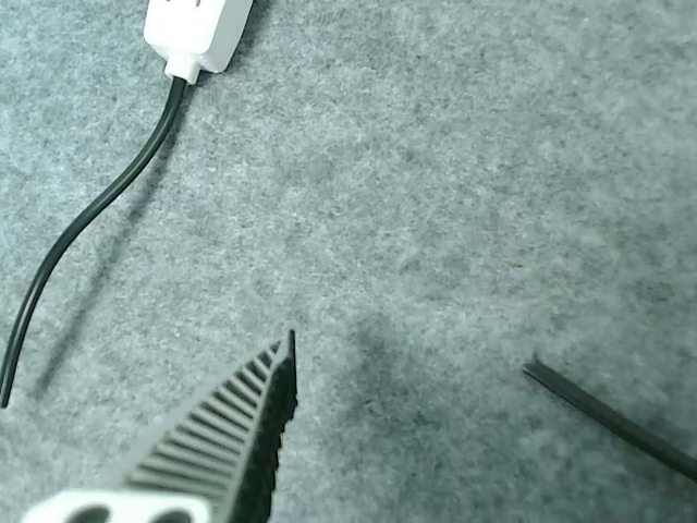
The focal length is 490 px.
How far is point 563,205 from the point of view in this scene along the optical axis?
156 millimetres

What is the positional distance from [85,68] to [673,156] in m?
0.218

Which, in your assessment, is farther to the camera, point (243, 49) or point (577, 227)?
point (243, 49)

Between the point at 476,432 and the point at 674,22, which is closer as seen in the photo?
the point at 476,432

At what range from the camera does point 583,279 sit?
0.487ft

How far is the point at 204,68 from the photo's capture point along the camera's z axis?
0.608 feet

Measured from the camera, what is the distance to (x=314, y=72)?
18.3 cm

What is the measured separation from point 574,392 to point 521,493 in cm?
3.1

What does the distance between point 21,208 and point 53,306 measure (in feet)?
0.141

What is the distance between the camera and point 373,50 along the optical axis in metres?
0.181

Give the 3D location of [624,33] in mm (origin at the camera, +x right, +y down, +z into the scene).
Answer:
(94, -77, 166)

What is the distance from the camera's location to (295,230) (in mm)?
167

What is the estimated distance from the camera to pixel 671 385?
0.449ft

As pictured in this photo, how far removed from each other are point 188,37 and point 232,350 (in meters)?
0.111

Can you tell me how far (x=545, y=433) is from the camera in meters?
0.138

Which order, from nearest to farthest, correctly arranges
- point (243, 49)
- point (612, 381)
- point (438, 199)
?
point (612, 381) → point (438, 199) → point (243, 49)

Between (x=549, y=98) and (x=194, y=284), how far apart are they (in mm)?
135

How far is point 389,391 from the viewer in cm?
14.8

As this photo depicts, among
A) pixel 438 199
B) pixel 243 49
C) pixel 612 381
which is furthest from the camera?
pixel 243 49

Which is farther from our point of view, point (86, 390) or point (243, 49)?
point (243, 49)

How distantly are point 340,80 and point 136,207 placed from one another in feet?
0.287

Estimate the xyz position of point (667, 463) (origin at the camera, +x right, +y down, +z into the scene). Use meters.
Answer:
(0.086, 0.054, 0.131)

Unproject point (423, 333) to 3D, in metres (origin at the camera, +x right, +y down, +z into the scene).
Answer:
(0.024, 0.022, 0.151)
